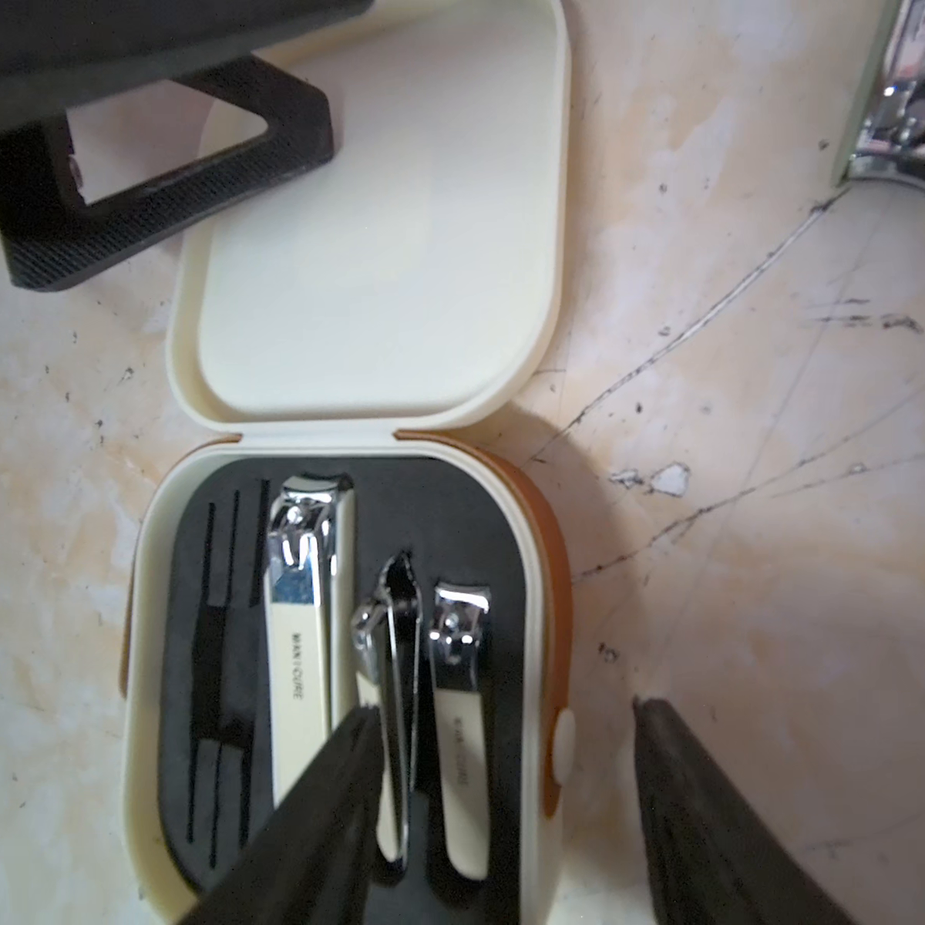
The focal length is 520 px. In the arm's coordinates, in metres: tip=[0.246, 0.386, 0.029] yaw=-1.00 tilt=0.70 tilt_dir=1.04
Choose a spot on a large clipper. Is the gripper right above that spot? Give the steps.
Large clipper: pixel (302, 640)
Spot straight below the gripper: (503, 748)
Offset right in the image ~ -0.042 m
Offset up in the image ~ 0.015 m
Image right, in the arm's axes = (cos(yaw), sin(yaw)) = (cos(-1.00), sin(-1.00)) = (0.540, -0.841)
Image up, in the arm's axes = (-sin(yaw), cos(yaw)) = (0.841, 0.540)
Move = offset right * image right + offset up * image up = -0.042 * (0.540, -0.841) + 0.015 * (0.841, 0.540) = (-0.010, 0.043) m
Goal = tip + move = (0.246, 0.386) + (-0.010, 0.043) = (0.236, 0.429) m
Distance to move = sqrt((-0.010)**2 + 0.043**2) = 0.044 m
Lined up (within 0.02 m)? 0.044 >= 0.02, so no
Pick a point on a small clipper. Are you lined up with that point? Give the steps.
Small clipper: pixel (462, 721)
Spot straight below the gripper: (503, 748)
Offset right in the image ~ -0.007 m
Offset up in the image ~ 0.003 m
Image right, in the arm's axes = (cos(yaw), sin(yaw)) = (cos(-1.00), sin(-1.00)) = (0.540, -0.841)
Image up, in the arm's axes = (-sin(yaw), cos(yaw)) = (0.841, 0.540)
Move = offset right * image right + offset up * image up = -0.007 * (0.540, -0.841) + 0.003 * (0.841, 0.540) = (-0.001, 0.008) m
Goal = tip + move = (0.246, 0.386) + (-0.001, 0.008) = (0.245, 0.394) m
Distance to move = sqrt((-0.001)**2 + 0.008**2) = 0.008 m
Lined up (within 0.02 m)? 0.008 < 0.02, so yes
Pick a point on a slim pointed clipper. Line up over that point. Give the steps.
Slim pointed clipper: pixel (397, 682)
Spot straight below the gripper: (503, 748)
Offset right in the image ~ -0.022 m
Offset up in the image ~ 0.009 m
Image right, in the arm's axes = (cos(yaw), sin(yaw)) = (cos(-1.00), sin(-1.00)) = (0.540, -0.841)
Image up, in the arm's axes = (-sin(yaw), cos(yaw)) = (0.841, 0.540)
Move = offset right * image right + offset up * image up = -0.022 * (0.540, -0.841) + 0.009 * (0.841, 0.540) = (-0.004, 0.023) m
Goal = tip + move = (0.246, 0.386) + (-0.004, 0.023) = (0.242, 0.409) m
Distance to move = sqrt((-0.004)**2 + 0.023**2) = 0.023 m
Lined up already (within 0.02 m)? 0.023 >= 0.02, so no
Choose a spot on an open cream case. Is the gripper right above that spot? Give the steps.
Open cream case: pixel (150, 608)
Spot straight below the gripper: (503, 748)
Offset right in the image ~ -0.091 m
Offset up in the image ~ 0.019 m
Image right, in the arm's axes = (cos(yaw), sin(yaw)) = (cos(-1.00), sin(-1.00)) = (0.540, -0.841)
Image up, in the arm's axes = (-sin(yaw), cos(yaw)) = (0.841, 0.540)
Move = offset right * image right + offset up * image up = -0.091 * (0.540, -0.841) + 0.019 * (0.841, 0.540) = (-0.033, 0.087) m
Goal = tip + move = (0.246, 0.386) + (-0.033, 0.087) = (0.213, 0.473) m
Distance to move = sqrt((-0.033)**2 + 0.087**2) = 0.093 m
Lined up (within 0.02 m)? 0.093 >= 0.02, so no
